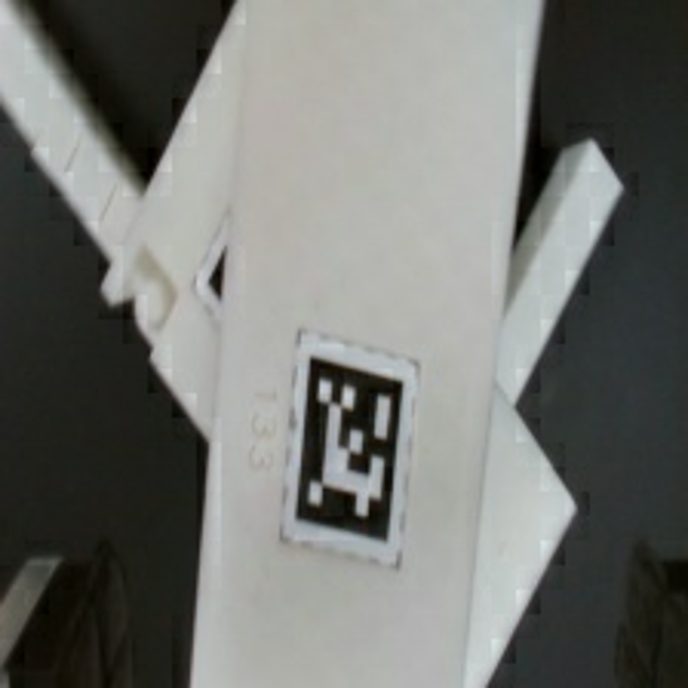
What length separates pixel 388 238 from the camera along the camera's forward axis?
3.78 inches

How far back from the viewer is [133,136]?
9.95 inches

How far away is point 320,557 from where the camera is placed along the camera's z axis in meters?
0.099

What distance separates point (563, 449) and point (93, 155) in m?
0.258

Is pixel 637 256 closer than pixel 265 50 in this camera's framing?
No

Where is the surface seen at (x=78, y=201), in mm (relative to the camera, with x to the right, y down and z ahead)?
(-125, -36, 225)

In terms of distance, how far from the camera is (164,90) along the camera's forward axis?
0.830ft

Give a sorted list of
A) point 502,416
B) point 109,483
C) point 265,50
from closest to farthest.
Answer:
point 265,50, point 502,416, point 109,483

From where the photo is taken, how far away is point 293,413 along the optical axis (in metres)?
0.097

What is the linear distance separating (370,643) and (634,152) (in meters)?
0.245

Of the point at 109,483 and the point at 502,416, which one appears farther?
the point at 109,483

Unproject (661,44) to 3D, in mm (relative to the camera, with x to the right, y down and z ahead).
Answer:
(171, -90, 265)

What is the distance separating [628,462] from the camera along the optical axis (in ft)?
0.910

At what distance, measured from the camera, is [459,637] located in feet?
0.332

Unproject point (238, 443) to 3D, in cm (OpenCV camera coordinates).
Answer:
(-2.2, 1.2, 9.7)

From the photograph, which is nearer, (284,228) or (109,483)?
(284,228)

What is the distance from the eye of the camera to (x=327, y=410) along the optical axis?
0.319 ft

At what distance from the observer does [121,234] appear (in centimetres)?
22.7

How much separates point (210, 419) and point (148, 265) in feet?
0.088

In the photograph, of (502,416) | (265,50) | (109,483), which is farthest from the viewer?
(109,483)

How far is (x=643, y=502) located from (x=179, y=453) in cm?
26.1

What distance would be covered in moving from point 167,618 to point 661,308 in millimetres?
292

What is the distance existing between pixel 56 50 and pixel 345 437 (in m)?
0.227
